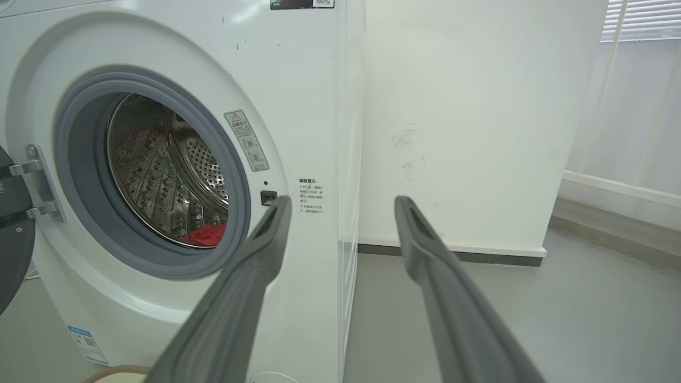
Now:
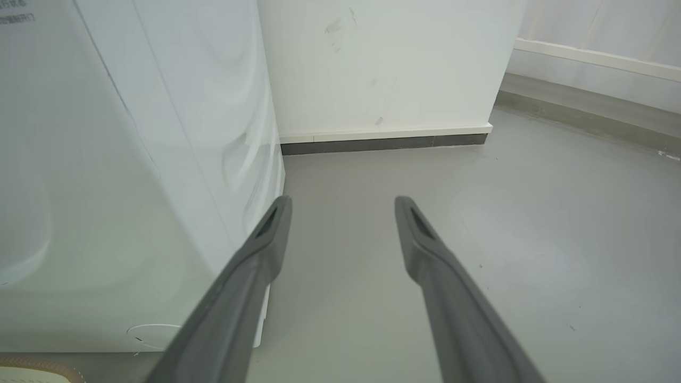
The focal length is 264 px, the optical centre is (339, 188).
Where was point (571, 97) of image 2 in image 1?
[629, 229]
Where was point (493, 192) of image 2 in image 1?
[548, 314]
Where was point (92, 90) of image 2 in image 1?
[327, 231]
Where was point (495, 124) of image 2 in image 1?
[549, 249]
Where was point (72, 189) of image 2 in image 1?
[290, 269]
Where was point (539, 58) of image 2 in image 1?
[593, 190]
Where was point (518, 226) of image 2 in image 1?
[572, 351]
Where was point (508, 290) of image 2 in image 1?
out of view
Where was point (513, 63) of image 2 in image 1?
[568, 192]
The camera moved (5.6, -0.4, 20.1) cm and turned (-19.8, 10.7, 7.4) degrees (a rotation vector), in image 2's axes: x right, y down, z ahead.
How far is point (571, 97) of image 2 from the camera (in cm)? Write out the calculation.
In image 1: (629, 229)
Lens distortion: too large to triangulate
Depth by eye ~ 110.0 cm
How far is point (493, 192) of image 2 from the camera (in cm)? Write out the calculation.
In image 1: (548, 314)
Lens distortion: too large to triangulate
Depth by eye ~ 73.5 cm
